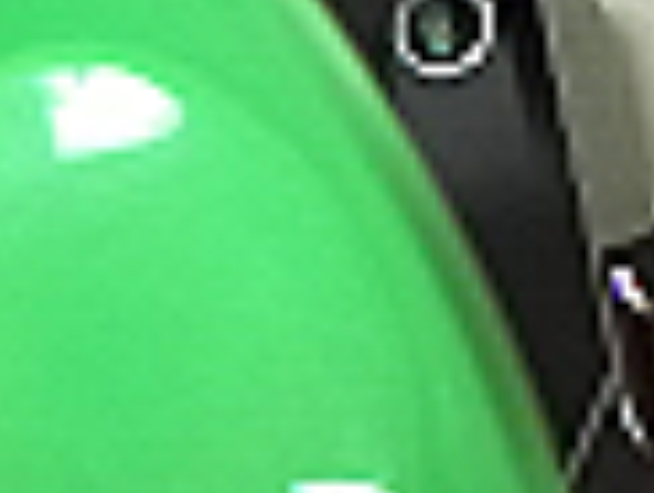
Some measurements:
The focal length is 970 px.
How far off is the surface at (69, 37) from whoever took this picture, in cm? 17.2
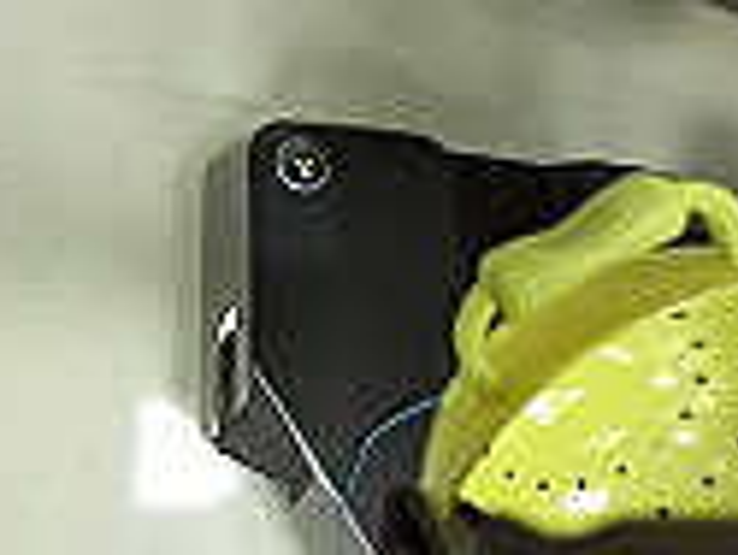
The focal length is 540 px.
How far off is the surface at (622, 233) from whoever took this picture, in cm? 14.0
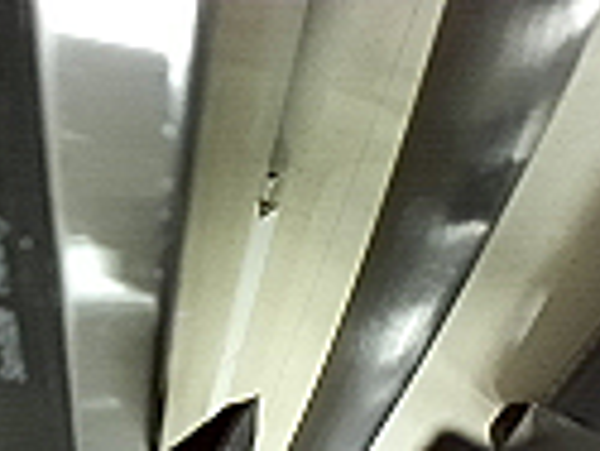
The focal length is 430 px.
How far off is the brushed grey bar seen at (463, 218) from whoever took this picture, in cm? 13.2
